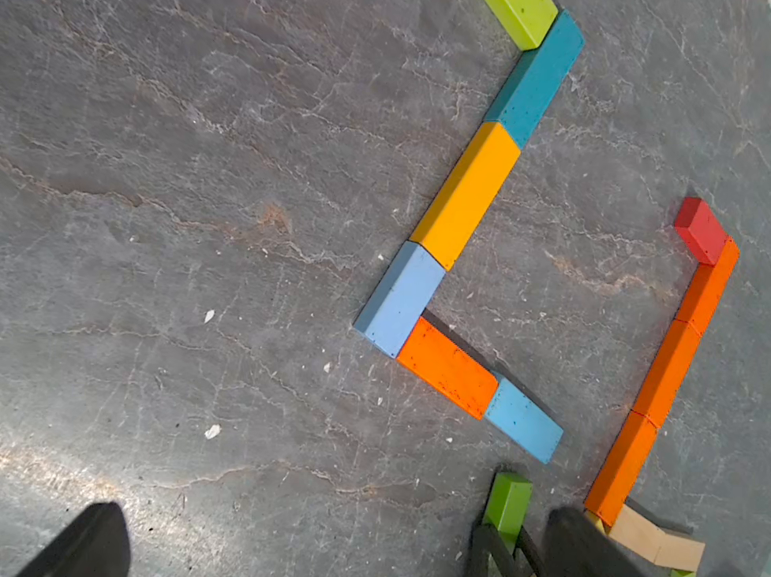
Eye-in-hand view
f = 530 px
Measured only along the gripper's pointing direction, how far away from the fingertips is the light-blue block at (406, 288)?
About 20.4cm.
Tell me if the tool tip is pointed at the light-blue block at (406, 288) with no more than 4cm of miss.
No.
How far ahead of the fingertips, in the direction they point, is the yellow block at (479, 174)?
About 24.8cm.
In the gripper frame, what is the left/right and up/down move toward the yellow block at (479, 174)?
In the gripper frame, pointing the fingers straight at the yellow block at (479, 174) calls for a shift of 9.3cm right and 2.8cm down.
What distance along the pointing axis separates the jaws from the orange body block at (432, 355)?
Around 20.2cm to go.
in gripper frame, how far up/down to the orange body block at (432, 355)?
The up/down offset of the orange body block at (432, 355) from the tool axis, in the end effector's frame, is 12.3cm down.
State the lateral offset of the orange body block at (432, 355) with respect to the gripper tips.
6.4cm right to line up with the orange body block at (432, 355).
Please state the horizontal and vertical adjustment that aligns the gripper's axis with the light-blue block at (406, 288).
To center the light-blue block at (406, 288) on the tool axis, the gripper moves 4.5cm right and 7.9cm down.
